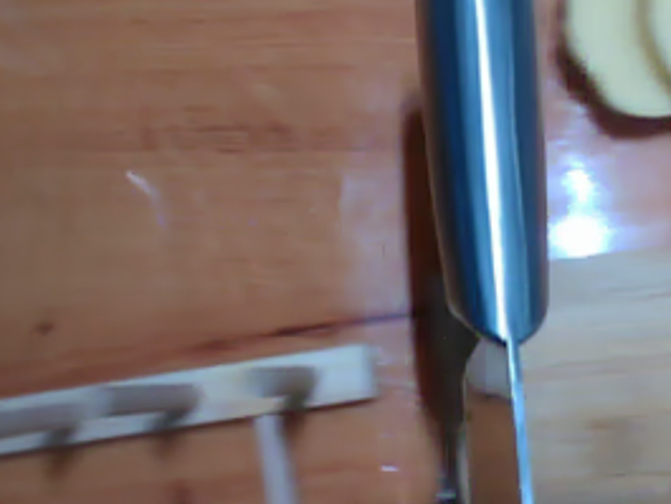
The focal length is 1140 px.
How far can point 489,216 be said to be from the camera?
18.9cm

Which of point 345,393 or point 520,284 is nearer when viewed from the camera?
point 520,284

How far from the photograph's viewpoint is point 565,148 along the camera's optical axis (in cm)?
40.7

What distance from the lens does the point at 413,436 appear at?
401 mm

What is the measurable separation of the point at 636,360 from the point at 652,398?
13 millimetres

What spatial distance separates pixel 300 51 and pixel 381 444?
0.480 ft

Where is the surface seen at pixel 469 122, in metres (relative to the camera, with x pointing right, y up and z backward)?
(0.022, 0.021, -0.191)

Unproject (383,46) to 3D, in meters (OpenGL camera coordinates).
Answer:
(0.017, 0.074, -0.421)

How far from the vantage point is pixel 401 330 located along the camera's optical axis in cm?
40.7

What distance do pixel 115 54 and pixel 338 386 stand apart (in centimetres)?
15.3

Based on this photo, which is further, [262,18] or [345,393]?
[262,18]

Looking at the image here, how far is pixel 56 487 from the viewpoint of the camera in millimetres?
417

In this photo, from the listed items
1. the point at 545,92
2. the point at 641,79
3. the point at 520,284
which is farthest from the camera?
the point at 545,92

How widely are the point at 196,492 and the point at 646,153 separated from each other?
0.656 ft

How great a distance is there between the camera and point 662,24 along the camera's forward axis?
0.373m

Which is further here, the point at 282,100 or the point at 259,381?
the point at 282,100

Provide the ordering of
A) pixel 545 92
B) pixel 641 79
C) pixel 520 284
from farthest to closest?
pixel 545 92
pixel 641 79
pixel 520 284

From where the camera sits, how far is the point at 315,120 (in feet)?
1.381

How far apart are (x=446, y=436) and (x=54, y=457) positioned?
0.475 ft

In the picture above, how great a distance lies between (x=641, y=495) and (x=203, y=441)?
6.04 inches

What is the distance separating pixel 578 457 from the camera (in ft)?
1.236

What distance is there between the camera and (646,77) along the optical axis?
1.250 feet

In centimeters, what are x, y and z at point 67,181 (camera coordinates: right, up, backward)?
(-10.1, 2.7, -43.1)
